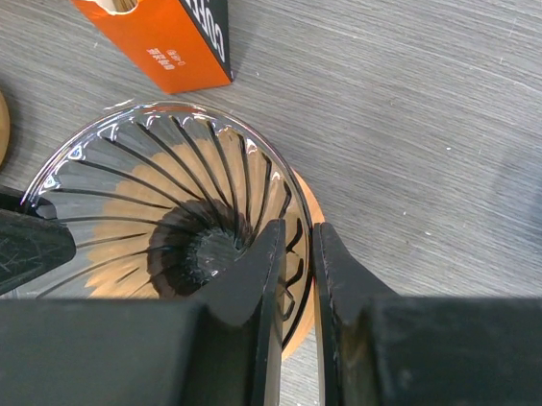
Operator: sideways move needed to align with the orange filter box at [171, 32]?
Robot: Left: 2.7 in
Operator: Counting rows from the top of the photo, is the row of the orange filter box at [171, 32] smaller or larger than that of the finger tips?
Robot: Smaller
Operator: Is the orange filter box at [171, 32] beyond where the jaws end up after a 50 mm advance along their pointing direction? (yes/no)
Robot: Yes
